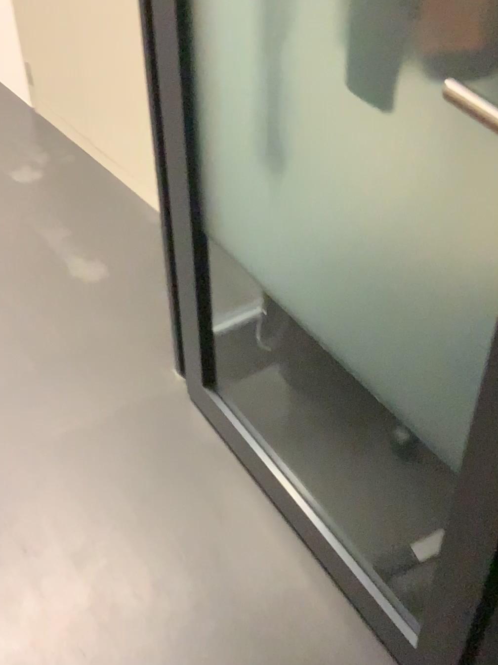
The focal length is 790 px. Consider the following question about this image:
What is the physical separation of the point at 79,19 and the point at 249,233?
4.94 feet

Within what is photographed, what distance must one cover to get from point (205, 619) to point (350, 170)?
88 cm

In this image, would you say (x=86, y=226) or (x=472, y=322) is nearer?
(x=472, y=322)

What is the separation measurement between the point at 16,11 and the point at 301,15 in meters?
2.39

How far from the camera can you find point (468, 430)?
967 millimetres

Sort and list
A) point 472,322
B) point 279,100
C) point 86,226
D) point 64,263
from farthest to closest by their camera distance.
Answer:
point 86,226 > point 64,263 > point 279,100 > point 472,322

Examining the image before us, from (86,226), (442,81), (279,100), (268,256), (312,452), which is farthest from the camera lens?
(86,226)

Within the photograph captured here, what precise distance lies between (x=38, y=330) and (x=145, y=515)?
28.2 inches

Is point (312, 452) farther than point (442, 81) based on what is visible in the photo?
Yes

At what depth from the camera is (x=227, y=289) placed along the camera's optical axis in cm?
223

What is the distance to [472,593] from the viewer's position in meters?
1.08

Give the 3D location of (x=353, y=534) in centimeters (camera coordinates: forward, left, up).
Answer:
(158, -21, -41)

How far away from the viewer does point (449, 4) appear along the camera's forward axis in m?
0.81

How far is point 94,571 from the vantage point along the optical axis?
1542mm

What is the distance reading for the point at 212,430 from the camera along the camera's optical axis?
1.81 meters

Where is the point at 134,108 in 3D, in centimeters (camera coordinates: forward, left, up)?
(246, 35, 68)

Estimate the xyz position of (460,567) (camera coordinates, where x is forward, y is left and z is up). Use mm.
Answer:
(1071, -291, -323)

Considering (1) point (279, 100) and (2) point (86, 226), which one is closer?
(1) point (279, 100)

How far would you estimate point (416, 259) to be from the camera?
973 millimetres

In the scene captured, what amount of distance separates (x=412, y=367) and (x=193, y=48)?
651 millimetres

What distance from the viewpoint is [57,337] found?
211 cm

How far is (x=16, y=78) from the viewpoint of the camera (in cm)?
339

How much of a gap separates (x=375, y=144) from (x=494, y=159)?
0.65ft
